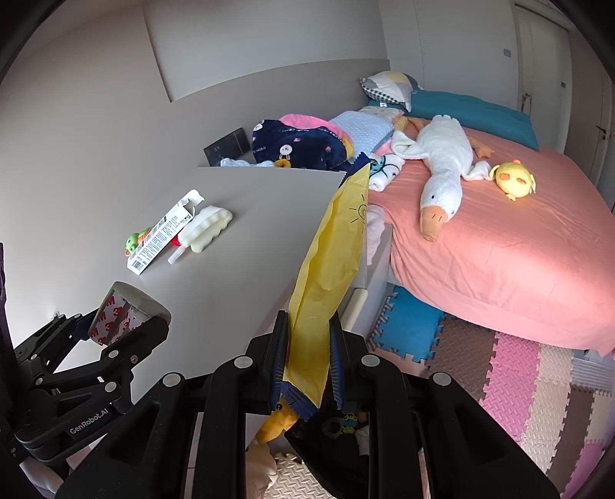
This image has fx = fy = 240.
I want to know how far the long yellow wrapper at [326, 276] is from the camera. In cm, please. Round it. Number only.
12

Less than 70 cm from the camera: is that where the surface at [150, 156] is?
Yep.

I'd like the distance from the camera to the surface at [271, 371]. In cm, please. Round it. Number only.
8

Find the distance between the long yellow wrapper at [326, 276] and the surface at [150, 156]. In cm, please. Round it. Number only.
60

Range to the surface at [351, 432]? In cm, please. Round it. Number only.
64

